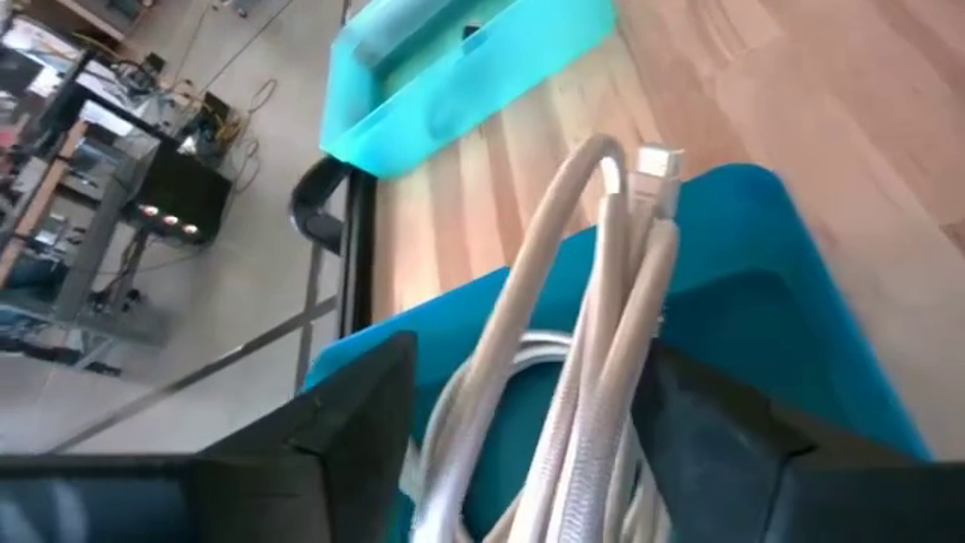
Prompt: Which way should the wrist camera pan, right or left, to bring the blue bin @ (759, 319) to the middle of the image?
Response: Right.

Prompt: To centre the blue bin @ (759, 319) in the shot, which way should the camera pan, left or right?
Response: Right.

